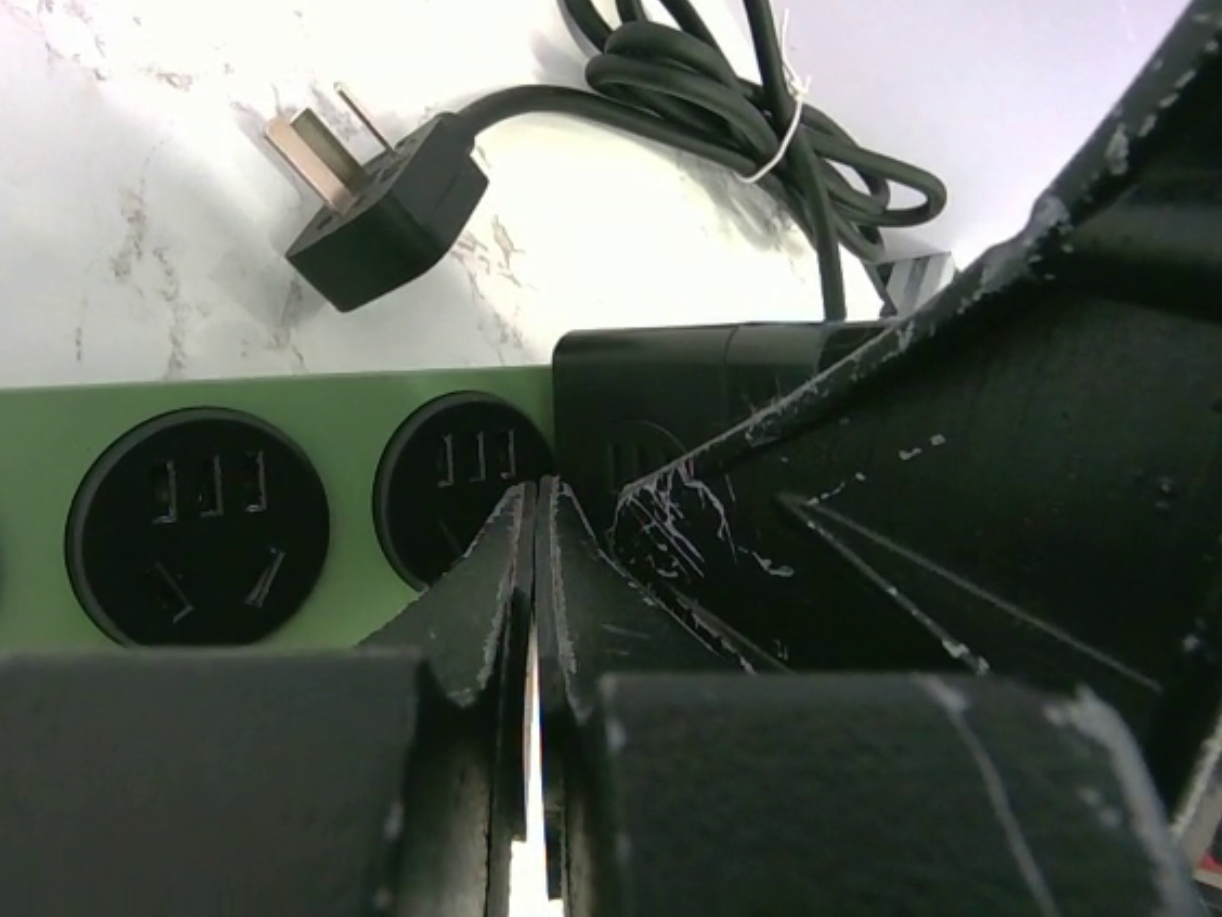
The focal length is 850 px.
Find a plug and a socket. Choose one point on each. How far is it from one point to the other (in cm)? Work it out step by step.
Plug: pixel (393, 213), depth ≈ 15.6 cm
Socket: pixel (196, 543), depth ≈ 12.2 cm
Offset across the image ≈ 5.9 cm
Depth offset = 15.6 - 12.2 = 3.4 cm
Straight-line distance = √(offset across the image² + depth offset²) = √(5.9² + 3.4²) = 6.8 cm
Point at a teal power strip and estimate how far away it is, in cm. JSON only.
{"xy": [22, 449], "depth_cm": 11.3}
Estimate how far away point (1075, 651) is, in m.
0.073
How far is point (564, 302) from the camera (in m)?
0.238
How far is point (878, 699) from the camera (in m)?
0.033
